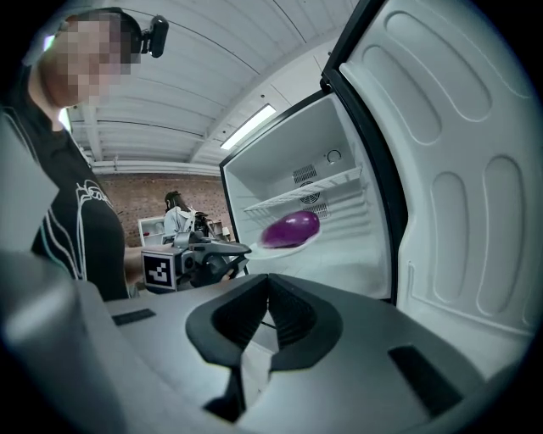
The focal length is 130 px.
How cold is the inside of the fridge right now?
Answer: Can't tell the temperature from a photo.
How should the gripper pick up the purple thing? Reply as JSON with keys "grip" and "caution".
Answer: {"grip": "close gently around the middle of the body", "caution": "it's smooth and rounded, so it may slip or roll"}
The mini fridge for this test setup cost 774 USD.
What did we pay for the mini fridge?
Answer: 774 USD
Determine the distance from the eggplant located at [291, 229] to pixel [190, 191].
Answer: It's about 10.2ft.
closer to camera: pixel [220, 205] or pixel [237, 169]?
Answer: Going with pixel [237, 169].
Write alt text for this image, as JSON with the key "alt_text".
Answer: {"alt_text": "Fisheye view past a gripper's dark jaws into an open white fridge with a glossy purple object inside, and a person in a black shirt standing to the left"}
